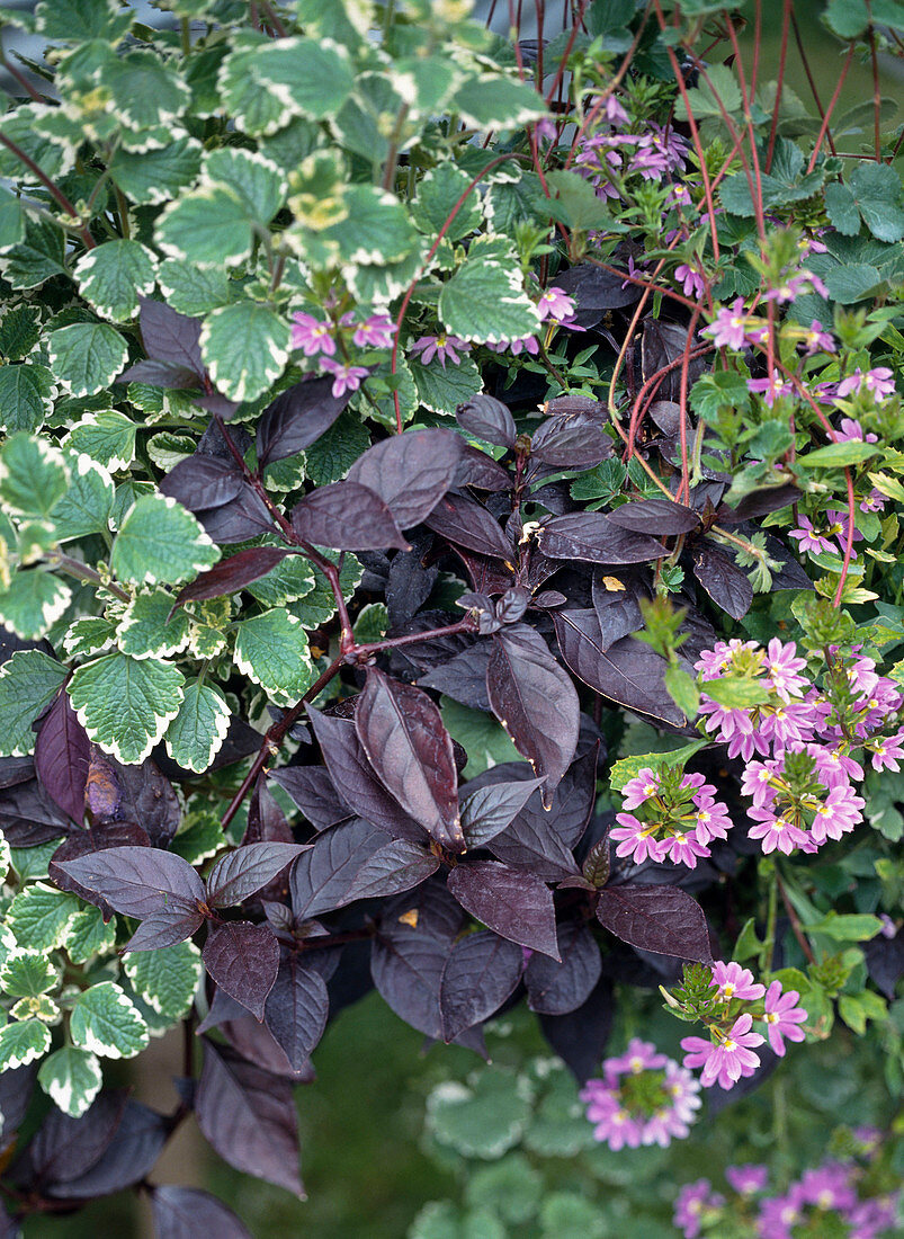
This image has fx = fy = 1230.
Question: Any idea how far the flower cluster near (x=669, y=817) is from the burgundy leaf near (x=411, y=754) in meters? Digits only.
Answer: 0.090

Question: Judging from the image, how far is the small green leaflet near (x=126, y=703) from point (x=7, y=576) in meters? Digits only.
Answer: 0.062

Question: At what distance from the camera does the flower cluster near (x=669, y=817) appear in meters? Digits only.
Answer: 0.413

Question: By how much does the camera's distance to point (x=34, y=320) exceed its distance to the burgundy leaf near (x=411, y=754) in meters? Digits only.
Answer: 0.071

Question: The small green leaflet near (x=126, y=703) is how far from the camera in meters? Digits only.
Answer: 0.421

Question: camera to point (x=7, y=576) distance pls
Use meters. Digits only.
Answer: 0.387

